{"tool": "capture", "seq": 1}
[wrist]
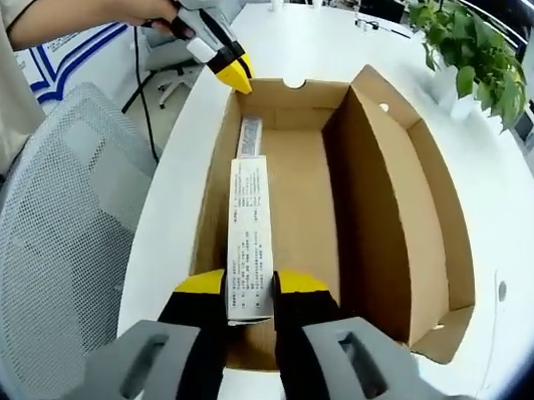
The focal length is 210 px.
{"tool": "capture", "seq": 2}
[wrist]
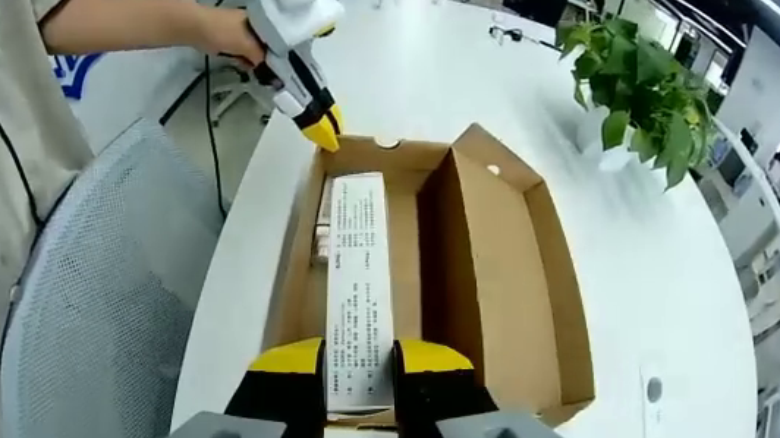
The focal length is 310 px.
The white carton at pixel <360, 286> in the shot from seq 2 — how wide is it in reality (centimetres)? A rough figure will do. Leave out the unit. 3
